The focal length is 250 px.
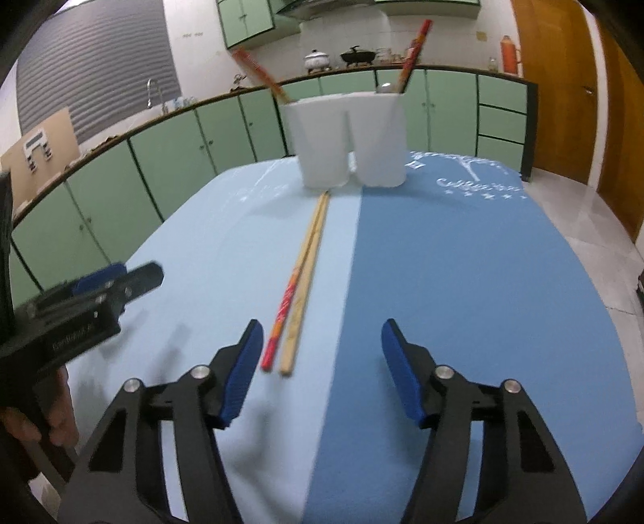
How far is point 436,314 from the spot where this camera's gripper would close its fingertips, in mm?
78

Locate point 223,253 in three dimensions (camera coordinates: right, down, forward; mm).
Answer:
(-105, -10, 245)

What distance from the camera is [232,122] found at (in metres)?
1.522

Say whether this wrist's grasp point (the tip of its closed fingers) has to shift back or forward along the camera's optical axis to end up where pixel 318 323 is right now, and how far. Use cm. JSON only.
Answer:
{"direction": "forward", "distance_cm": 3.3}

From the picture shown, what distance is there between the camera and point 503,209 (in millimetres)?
229

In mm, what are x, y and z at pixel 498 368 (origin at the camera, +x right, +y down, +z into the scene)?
(106, 63, 111)

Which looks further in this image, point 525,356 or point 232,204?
point 232,204

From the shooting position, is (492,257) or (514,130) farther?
(514,130)

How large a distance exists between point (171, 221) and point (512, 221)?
0.483m

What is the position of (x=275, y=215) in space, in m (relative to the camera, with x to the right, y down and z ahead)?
(-0.057, -0.057, 0.287)

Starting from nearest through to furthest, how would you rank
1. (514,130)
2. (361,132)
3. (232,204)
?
(361,132), (232,204), (514,130)

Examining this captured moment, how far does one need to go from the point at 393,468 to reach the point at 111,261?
5.017 ft

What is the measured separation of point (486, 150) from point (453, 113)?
35.6 centimetres

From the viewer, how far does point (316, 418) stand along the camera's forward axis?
11.4cm

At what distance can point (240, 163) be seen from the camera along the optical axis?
1691 millimetres

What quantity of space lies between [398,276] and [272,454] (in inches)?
5.90

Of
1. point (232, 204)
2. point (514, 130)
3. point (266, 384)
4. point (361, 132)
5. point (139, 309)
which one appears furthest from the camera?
point (514, 130)

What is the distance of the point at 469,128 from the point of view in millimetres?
1317

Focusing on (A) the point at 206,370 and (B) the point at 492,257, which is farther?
(B) the point at 492,257

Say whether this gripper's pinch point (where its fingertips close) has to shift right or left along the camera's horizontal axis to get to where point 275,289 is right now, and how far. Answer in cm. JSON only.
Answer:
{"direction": "left", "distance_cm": 3.9}

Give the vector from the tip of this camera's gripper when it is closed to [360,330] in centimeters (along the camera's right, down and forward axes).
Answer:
(2.3, 0.7, 2.4)

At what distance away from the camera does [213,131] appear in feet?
4.543

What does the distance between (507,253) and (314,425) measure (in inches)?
8.15

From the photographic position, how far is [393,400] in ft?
0.377

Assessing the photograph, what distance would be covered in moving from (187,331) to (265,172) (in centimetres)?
33.0

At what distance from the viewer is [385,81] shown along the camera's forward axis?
4.495 feet

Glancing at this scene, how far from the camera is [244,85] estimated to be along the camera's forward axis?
201.8 cm
